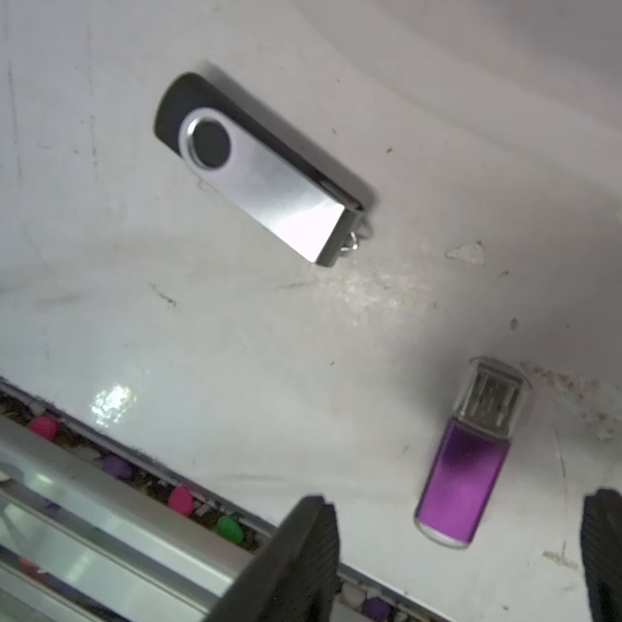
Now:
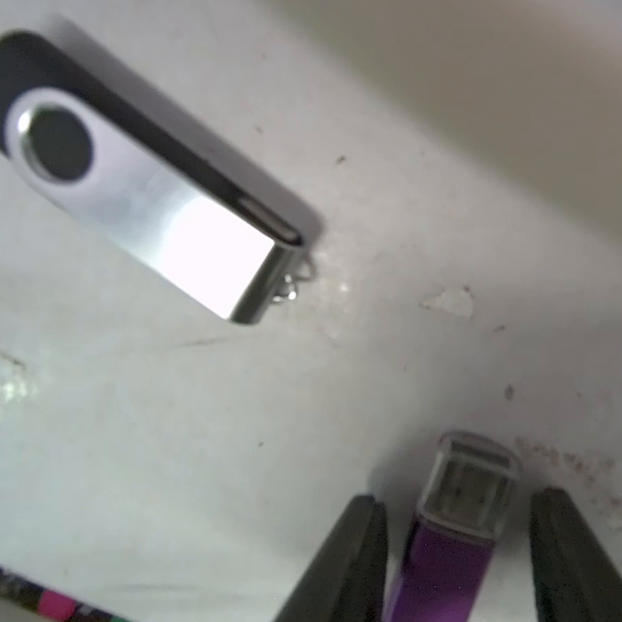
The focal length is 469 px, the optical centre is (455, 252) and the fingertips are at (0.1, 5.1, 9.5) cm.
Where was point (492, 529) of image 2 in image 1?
[506, 431]
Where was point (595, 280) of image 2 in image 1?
[579, 235]
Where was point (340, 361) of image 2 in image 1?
[388, 299]
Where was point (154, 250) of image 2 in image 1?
[266, 213]
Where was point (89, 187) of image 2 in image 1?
[227, 171]
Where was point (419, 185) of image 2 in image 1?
[444, 166]
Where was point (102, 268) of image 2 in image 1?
[229, 231]
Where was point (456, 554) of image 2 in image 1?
[478, 449]
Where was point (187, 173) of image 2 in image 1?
[289, 161]
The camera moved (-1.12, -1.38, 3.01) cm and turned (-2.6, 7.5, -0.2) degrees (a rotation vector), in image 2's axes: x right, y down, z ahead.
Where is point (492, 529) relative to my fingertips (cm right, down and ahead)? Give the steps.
In image 1: (506, 431)
Lens distortion: small
Without the rotation = (506, 431) rotated by (2.6, -7.5, 0.2) degrees = (444, 406)
Parallax in y = 406 - 529 = -123 px
Pixels from centre = 406 - 252 = 154 px
Depth = (focal length * move down - pixels from centre * move ahead) / parallax = (469 * (-1.38) - 154 * 3.01) / (-123) = (-647.22 - 463.54) / (-123) = -1110.76 / (-123) = 9.0 cm
Right of the camera: about 0.7 cm
Down from the camera: about 5.0 cm
From the fingertips = (right, down, depth) - fingertips = (0.7, 5.0, 9.0) - (0.1, 5.1, 9.5) = (0.6, -0.1, -0.5) cm
Between the fingers? yes
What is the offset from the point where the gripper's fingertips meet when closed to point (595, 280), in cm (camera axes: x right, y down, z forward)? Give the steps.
In image 1: (579, 235)
Lens distortion: small
Without the rotation = (579, 235) rotated by (2.6, -7.5, 0.2) degrees = (515, 215)
Parallax in x = 515 - 595 = -80 px
Pixels from centre = 515 - 455 = 60 px
Depth = (focal length * move right - pixels from centre * move ahead) / parallax = (469 * (-1.12) - 60 * 3.01) / (-80) = (-525.28 - 180.6) / (-80) = -705.88 / (-80) = 8.8 cm
Right of the camera = (x - centre x) * depth / focal length = (595 - 455) * 8.8 / 469 = 2.6 cm
Down from the camera = (y - centre y) * depth / focal length = (280 - 252) * 8.8 / 469 = 0.5 cm
From the fingertips = (right, down, depth) - fingertips = (2.6, 0.5, 8.8) - (0.1, 5.1, 9.5) = (2.5, -4.6, -0.7) cm
Between the fingers? no
